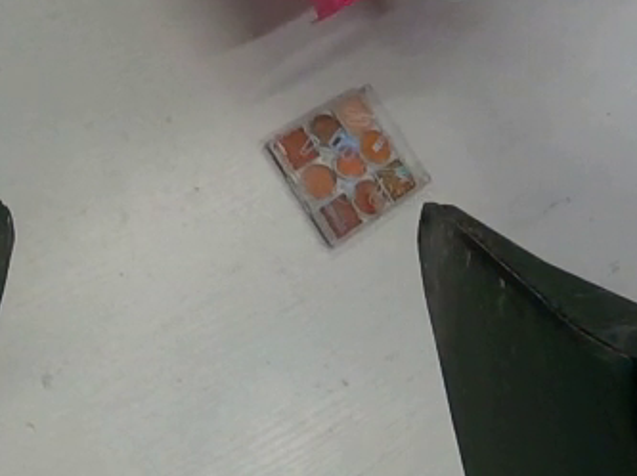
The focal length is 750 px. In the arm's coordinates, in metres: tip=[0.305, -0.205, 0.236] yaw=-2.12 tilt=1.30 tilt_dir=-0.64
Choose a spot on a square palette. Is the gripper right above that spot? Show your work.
Square palette: at (349, 165)
Spot straight below the gripper: (81, 348)
Error right in the picture ≈ 0.133 m
Error up in the picture ≈ 0.101 m
Picture right, in the arm's axes = (cos(yaw), sin(yaw)) = (cos(-2.12), sin(-2.12)) = (-0.522, -0.853)
Picture up, in the arm's axes = (-sin(yaw), cos(yaw)) = (0.853, -0.522)
Move = error right × picture right + error up × picture up = 0.133 × (-0.522, -0.853) + 0.101 × (0.853, -0.522) = (0.017, -0.166) m
Goal = tip + move = (0.305, -0.205) + (0.017, -0.166) = (0.322, -0.371) m
Distance to move = √(0.017² + (-0.166)²) = 0.167 m
Lined up (within 0.02 m)? 0.167 ≥ 0.02, so no
